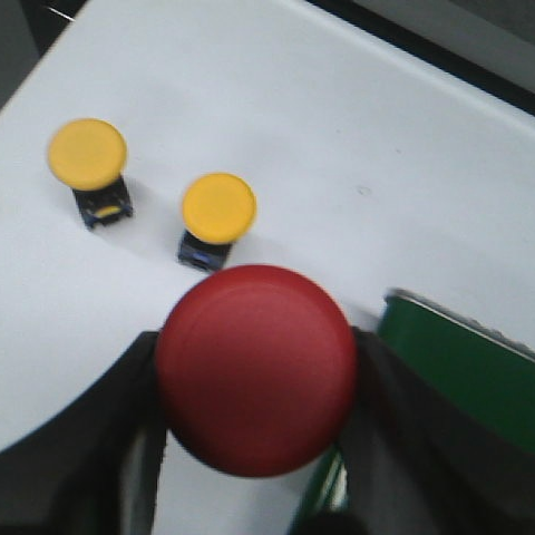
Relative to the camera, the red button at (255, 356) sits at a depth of 0.099 metres.
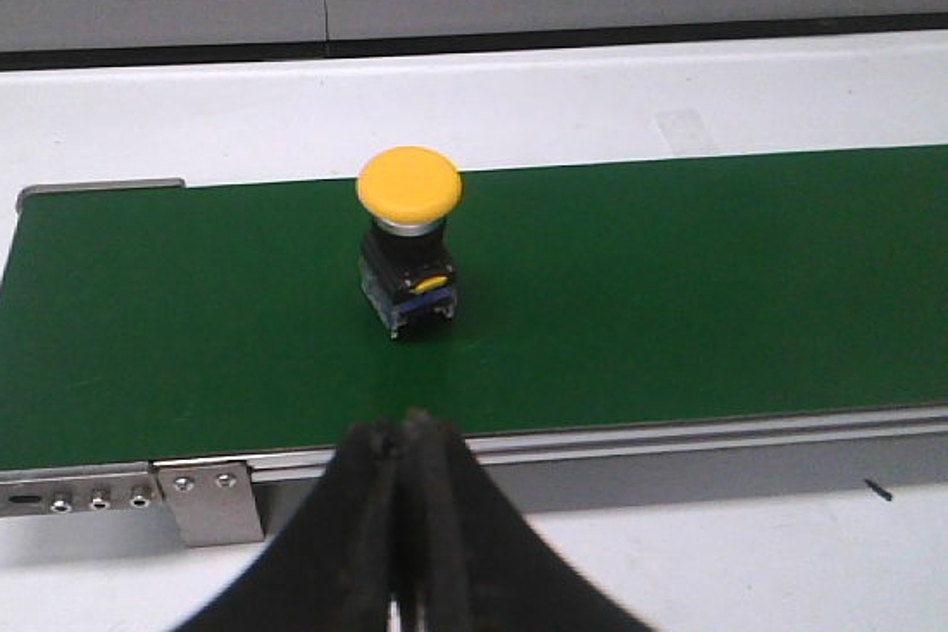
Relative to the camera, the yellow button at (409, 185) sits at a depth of 0.316 metres.
